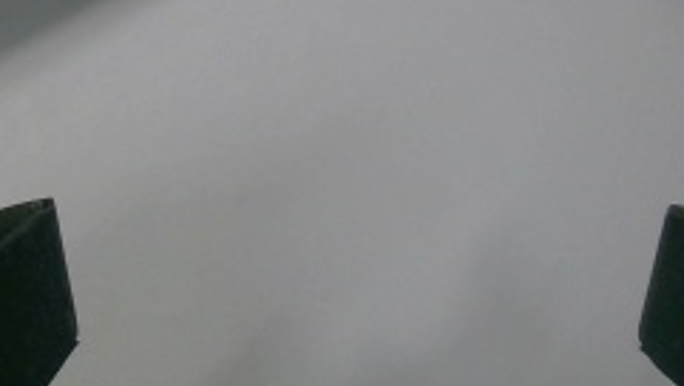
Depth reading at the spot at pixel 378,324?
Around 138 mm
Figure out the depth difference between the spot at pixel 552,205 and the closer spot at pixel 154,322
Around 24 mm
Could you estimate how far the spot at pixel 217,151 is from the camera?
Around 167 mm
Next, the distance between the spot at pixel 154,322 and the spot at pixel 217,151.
Around 52 mm
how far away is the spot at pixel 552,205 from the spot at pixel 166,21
Around 131 mm
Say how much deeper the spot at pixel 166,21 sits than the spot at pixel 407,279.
Around 54 mm
